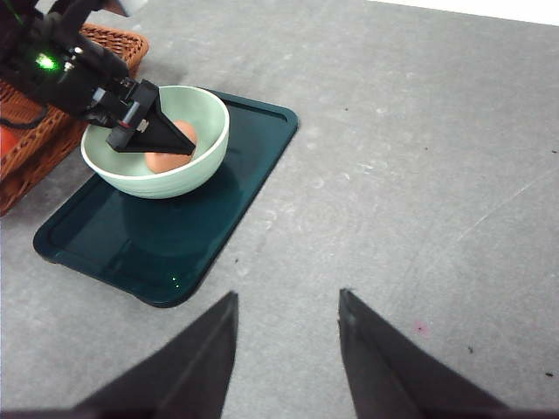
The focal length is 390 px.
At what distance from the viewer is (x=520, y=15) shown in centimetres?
59.5

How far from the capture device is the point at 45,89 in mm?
291

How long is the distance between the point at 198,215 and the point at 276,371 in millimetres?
161

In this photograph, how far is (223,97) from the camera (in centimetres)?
48.8

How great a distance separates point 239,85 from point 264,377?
365mm

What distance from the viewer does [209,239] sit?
356 millimetres

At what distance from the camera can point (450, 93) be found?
1.604ft

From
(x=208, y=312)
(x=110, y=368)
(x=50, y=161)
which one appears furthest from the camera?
(x=50, y=161)

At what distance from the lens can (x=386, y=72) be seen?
523mm

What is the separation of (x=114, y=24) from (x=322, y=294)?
0.564 metres

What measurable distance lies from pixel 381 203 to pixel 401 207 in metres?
0.019

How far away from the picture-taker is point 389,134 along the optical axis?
0.446m

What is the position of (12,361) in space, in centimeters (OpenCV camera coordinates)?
(-20.5, 11.5, 29.5)

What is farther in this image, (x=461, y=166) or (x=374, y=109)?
(x=374, y=109)

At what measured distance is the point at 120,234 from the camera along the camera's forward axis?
0.362 meters

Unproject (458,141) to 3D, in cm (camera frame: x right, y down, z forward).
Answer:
(18.7, -7.3, 43.4)

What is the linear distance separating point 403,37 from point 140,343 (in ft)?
1.731

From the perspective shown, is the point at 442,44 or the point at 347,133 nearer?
the point at 347,133

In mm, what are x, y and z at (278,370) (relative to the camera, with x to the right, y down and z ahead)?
(-6, 117, 286)

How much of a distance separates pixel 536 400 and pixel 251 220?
259mm

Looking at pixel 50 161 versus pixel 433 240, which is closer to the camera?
pixel 433 240

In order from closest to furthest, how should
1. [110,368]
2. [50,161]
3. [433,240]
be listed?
1. [110,368]
2. [433,240]
3. [50,161]

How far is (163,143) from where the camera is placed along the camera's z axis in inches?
14.23
